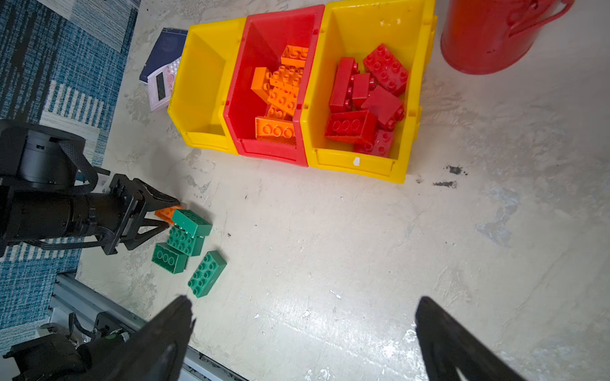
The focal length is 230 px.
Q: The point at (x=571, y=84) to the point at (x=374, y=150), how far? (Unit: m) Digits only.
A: 0.201
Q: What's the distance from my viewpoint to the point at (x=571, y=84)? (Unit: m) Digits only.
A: 0.233
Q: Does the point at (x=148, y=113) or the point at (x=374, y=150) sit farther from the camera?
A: point at (x=148, y=113)
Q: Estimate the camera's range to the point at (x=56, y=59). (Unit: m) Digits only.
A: 0.525
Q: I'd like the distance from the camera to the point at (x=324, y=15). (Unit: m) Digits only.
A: 0.269
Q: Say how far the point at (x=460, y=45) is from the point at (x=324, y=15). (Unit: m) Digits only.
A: 0.155
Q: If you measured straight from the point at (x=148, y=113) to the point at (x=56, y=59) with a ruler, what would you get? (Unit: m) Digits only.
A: 0.254
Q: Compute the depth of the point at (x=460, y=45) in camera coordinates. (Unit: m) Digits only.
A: 0.246
